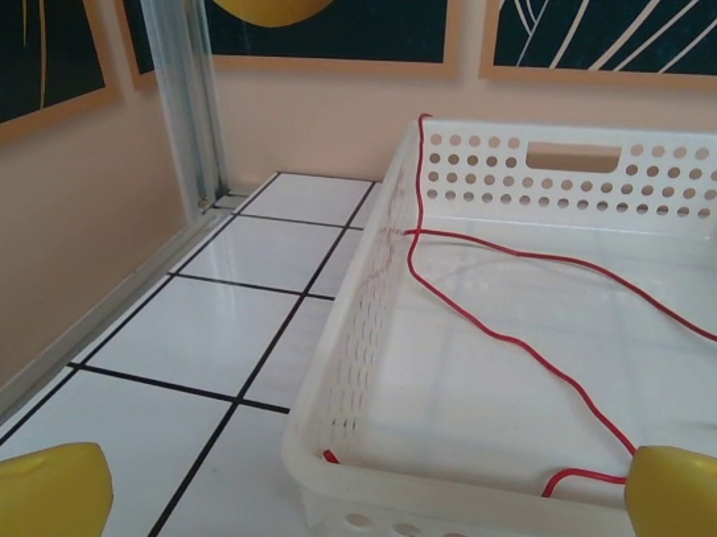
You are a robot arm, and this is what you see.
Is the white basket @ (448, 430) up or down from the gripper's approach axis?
down

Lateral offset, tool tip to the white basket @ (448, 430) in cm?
4 cm to the right

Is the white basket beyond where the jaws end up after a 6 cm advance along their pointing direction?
yep

